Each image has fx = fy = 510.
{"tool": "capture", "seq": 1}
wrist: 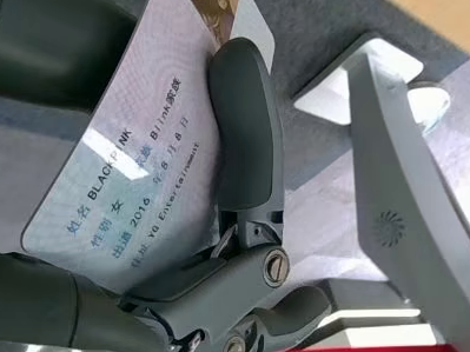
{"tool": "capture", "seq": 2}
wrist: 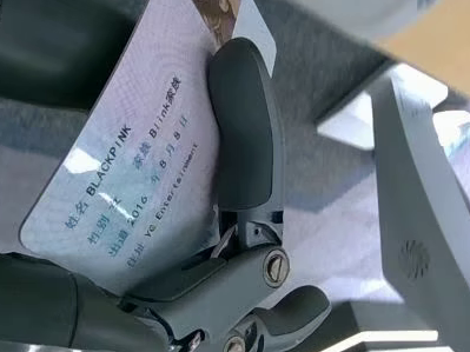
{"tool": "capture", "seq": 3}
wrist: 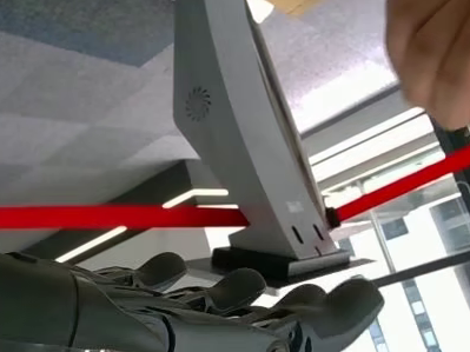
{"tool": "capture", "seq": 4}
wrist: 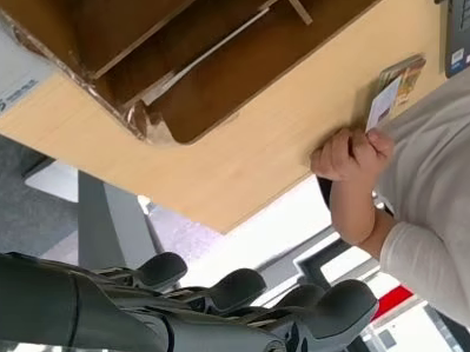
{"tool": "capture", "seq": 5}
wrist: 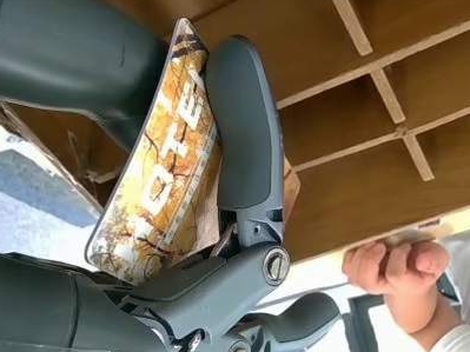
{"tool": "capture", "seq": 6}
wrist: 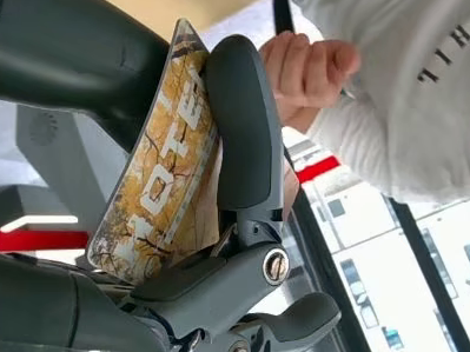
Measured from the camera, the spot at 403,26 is 0.8 m away.
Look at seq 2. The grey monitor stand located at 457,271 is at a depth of 1.1 m.
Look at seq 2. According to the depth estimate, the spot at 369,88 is 1.4 m from the camera.
